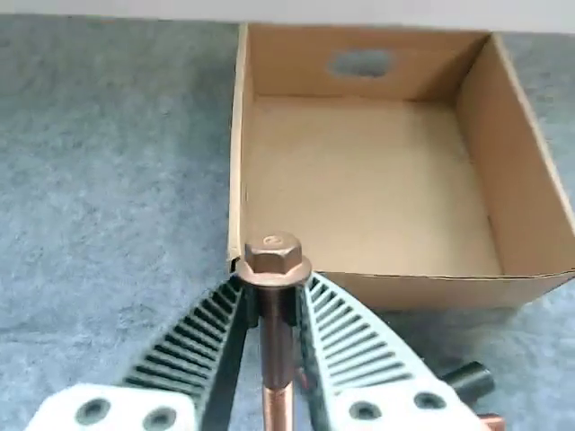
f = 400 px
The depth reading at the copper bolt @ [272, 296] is 4.7 inches.
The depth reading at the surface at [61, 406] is 2.8 inches.
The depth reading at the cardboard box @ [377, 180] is 12.7 inches.
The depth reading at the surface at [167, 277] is 10.8 inches.
